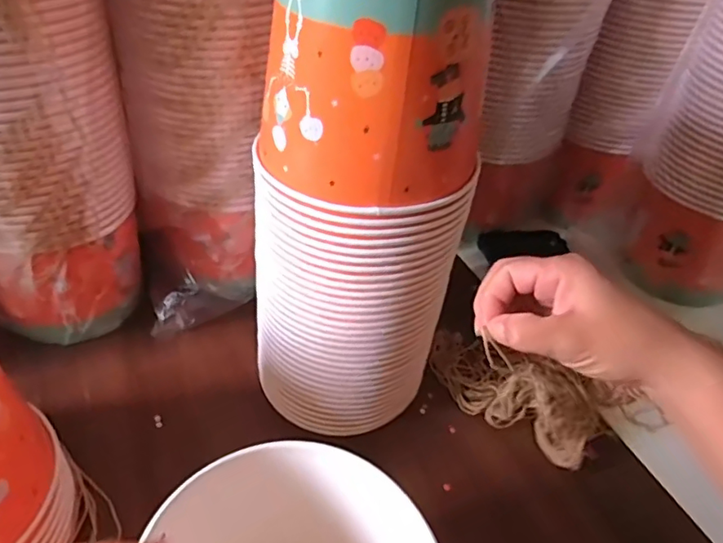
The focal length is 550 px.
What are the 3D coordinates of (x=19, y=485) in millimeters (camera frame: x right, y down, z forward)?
(-221, 138, 352)

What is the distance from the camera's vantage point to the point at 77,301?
538mm

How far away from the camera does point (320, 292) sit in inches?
17.77

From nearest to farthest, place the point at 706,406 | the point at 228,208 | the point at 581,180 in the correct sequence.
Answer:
the point at 706,406 → the point at 228,208 → the point at 581,180

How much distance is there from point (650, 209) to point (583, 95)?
0.160 m

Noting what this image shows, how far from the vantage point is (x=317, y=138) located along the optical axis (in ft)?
1.097

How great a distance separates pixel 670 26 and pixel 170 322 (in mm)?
622

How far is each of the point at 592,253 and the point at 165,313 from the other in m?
0.550

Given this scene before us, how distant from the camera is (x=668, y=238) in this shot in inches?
26.09

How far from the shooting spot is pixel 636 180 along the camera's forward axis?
2.187 ft

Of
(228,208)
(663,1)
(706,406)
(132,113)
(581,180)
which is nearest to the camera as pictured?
(706,406)

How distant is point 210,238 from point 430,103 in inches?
11.82

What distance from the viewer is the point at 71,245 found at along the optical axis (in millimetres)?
475

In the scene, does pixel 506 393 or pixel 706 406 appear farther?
pixel 506 393

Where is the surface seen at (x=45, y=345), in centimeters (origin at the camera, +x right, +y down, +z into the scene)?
(-31.9, 7.5, 54.8)

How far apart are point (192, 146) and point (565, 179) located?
507 millimetres

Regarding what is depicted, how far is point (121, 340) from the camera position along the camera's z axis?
566 millimetres

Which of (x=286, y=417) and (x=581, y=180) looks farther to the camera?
(x=581, y=180)

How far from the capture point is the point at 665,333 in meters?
0.314

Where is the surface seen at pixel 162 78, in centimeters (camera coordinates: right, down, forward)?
(-16.5, -16.0, 44.8)

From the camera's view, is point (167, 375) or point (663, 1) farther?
point (663, 1)

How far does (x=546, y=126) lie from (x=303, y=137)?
41.3 centimetres

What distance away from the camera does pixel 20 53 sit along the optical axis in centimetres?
36.7
